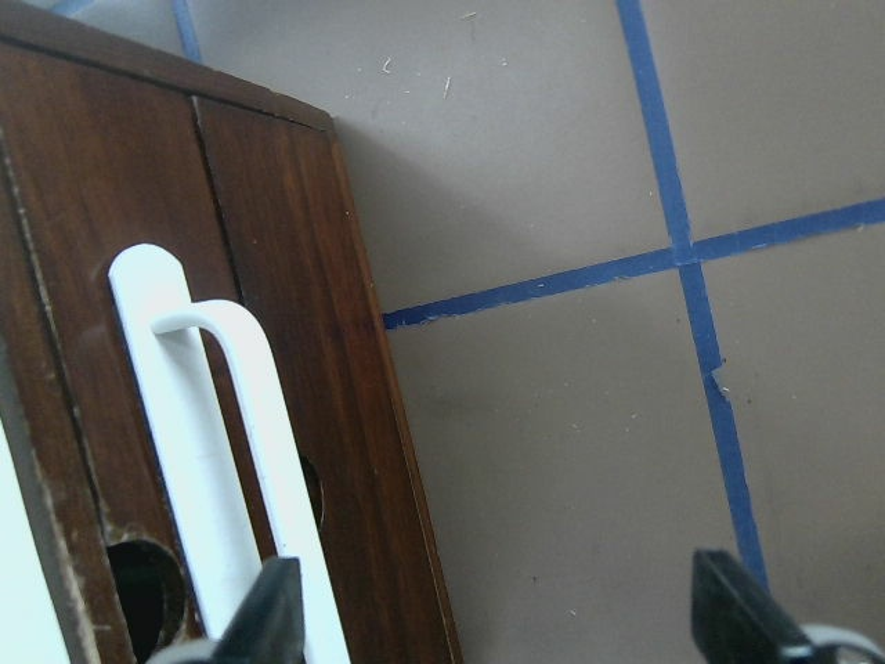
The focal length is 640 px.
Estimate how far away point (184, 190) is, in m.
0.222
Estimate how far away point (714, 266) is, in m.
0.288
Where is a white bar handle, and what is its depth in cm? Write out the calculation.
Pixel: (161, 318)
Opposite edges: (163, 475), (294, 439)
Apparent size = √((294 - 163)² + (475 - 439)²) = 136 px
Real size ≈ 3.9 cm
Depth = focal length × real size / apparent size = 640 × 3.9 / 136 = 18.4 cm
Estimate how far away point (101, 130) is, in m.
0.194
